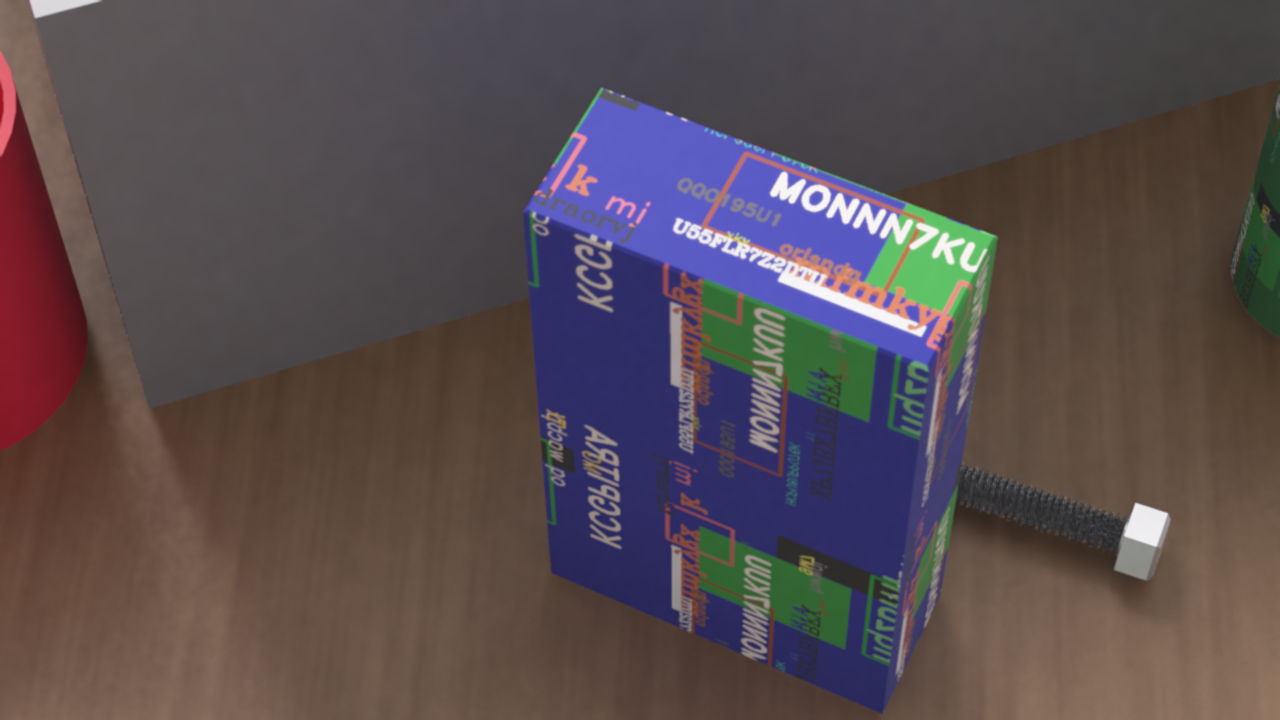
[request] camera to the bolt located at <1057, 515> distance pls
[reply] 76.7 centimetres
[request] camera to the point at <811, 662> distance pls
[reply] 74.4 centimetres
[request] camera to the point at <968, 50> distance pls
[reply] 79.7 centimetres
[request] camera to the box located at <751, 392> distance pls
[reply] 65.0 centimetres
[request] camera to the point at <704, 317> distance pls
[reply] 63.4 centimetres
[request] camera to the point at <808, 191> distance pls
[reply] 63.6 centimetres
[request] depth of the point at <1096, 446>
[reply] 79.4 centimetres
